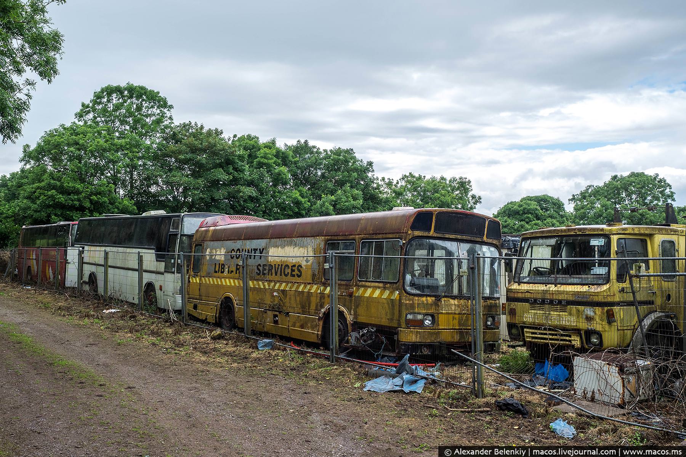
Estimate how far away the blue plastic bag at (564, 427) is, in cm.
599.2
